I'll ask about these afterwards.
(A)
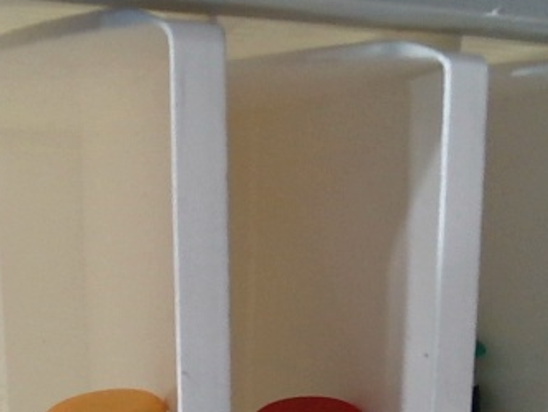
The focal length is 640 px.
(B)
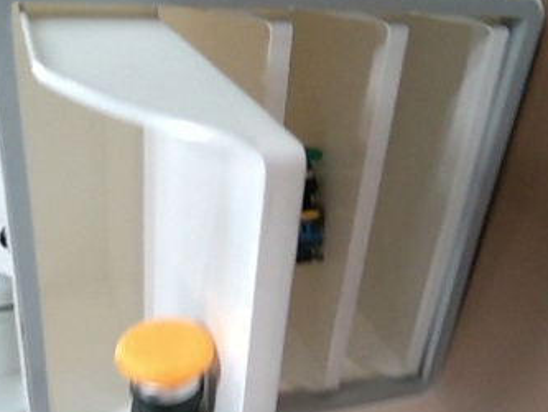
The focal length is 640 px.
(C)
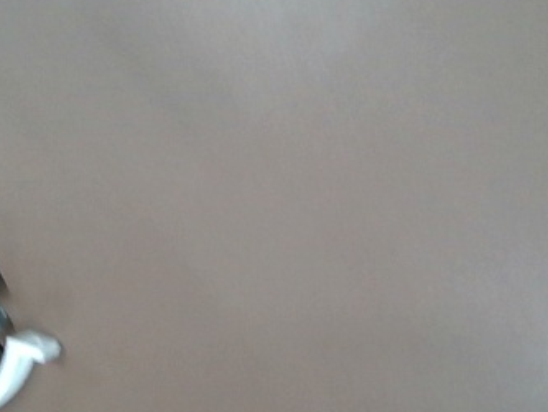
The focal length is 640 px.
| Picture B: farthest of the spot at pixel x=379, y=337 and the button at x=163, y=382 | spot at pixel x=379, y=337 |
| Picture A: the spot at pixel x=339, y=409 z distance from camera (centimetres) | 21 |
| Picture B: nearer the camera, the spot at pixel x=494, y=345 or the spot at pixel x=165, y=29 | spot at pixel x=165, y=29 |
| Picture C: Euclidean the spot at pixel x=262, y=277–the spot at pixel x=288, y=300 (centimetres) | 2 |
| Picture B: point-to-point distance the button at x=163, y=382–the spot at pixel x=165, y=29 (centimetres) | 16 |
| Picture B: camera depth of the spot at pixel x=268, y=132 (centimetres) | 20 |
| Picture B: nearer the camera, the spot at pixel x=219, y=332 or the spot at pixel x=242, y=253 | spot at pixel x=242, y=253 |
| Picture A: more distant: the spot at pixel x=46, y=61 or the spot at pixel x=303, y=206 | spot at pixel x=303, y=206 |
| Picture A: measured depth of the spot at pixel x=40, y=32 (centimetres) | 14 |
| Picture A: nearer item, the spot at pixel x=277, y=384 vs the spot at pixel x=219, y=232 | spot at pixel x=219, y=232 |
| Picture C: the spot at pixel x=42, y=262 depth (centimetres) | 44 |
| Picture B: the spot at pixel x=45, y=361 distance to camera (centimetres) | 33 |
